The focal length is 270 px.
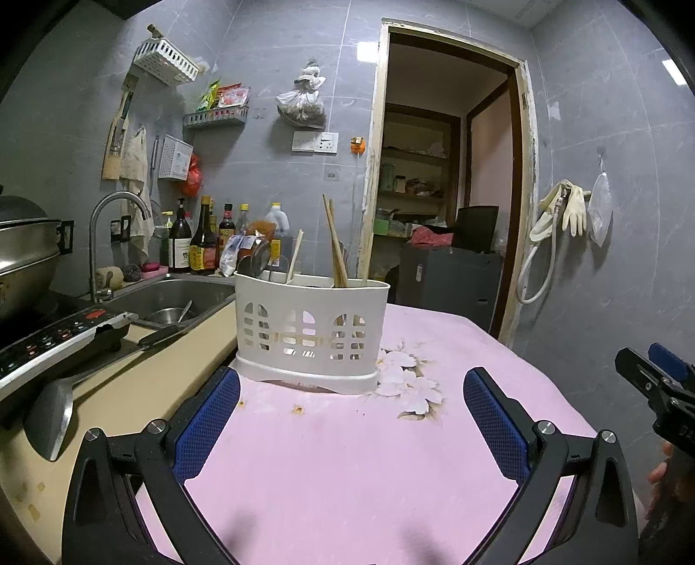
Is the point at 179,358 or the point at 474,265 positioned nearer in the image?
the point at 179,358

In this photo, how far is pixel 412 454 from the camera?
210mm

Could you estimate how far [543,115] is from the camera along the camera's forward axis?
0.801 m

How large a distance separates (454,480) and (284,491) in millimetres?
142

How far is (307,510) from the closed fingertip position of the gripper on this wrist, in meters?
0.126

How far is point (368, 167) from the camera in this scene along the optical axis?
0.925 m

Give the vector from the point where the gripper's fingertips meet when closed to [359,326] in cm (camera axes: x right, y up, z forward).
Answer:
(1.2, -0.2, 16.1)

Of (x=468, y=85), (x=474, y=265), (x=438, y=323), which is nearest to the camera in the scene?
(x=438, y=323)

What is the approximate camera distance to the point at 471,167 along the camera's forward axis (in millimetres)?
1852

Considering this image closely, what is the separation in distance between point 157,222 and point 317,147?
657 mm

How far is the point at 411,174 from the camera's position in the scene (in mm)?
2164

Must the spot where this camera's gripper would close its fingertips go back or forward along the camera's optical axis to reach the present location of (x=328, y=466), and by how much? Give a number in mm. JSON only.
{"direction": "forward", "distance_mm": 61}

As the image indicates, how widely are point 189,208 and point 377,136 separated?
2.676 feet

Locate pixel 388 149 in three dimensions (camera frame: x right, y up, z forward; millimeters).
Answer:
(342, 1247, 2060)

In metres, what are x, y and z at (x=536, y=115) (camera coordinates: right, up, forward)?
(0.889, 0.842, 0.811)

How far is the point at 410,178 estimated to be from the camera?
2.171 meters

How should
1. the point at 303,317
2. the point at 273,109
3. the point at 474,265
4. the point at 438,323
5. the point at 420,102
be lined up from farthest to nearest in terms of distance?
the point at 420,102 > the point at 474,265 > the point at 273,109 > the point at 438,323 > the point at 303,317

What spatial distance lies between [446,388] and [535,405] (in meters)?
0.135

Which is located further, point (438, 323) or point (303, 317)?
point (438, 323)

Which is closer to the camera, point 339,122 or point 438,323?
point 438,323

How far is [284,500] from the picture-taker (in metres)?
0.148

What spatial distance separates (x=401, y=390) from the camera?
0.313m

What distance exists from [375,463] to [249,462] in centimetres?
10.8

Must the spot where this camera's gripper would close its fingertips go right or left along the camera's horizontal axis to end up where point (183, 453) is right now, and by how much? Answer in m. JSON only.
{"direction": "left", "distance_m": 0.050}

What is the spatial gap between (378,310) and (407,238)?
2.002 metres

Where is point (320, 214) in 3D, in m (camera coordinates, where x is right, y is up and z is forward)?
(-0.107, 0.293, 0.961)

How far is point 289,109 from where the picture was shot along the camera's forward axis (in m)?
0.773
